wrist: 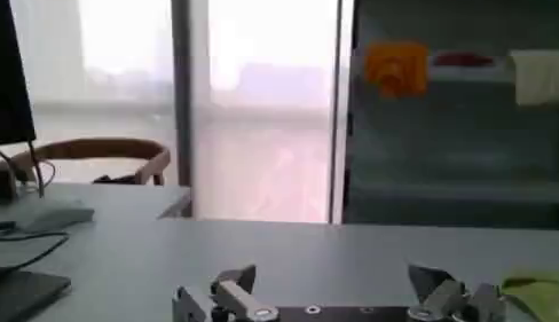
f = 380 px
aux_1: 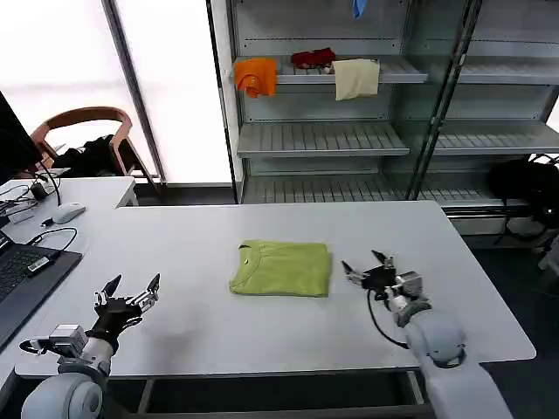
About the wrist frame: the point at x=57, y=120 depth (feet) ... 6
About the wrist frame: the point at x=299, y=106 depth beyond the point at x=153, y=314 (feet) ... 4
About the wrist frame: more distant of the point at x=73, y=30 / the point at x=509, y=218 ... point at x=73, y=30
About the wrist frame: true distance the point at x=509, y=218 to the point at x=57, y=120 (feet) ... 7
